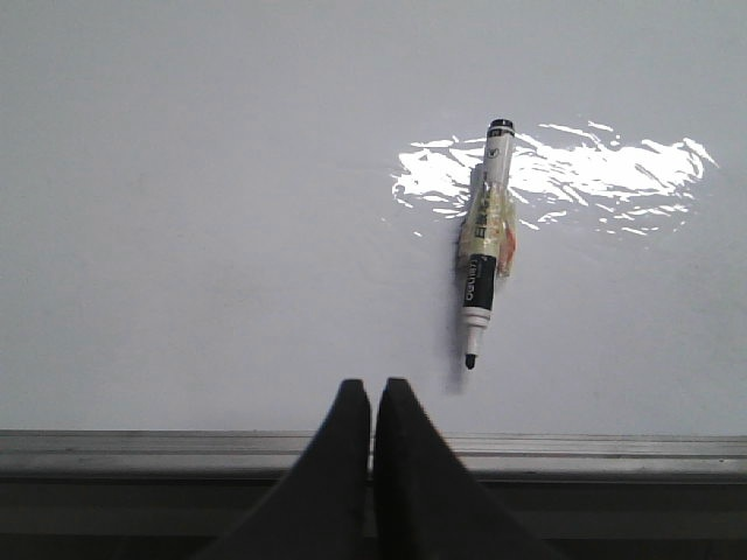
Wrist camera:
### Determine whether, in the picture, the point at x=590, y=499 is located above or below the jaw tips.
The point at x=590, y=499 appears below the jaw tips in the picture.

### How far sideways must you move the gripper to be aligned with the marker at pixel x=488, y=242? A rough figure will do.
Just about 0.06 m right.

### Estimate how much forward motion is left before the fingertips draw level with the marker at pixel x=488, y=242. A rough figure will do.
Estimated 0.18 m.

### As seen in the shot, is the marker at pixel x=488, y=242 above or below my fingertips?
The marker at pixel x=488, y=242 appears above the fingertips in the shot.

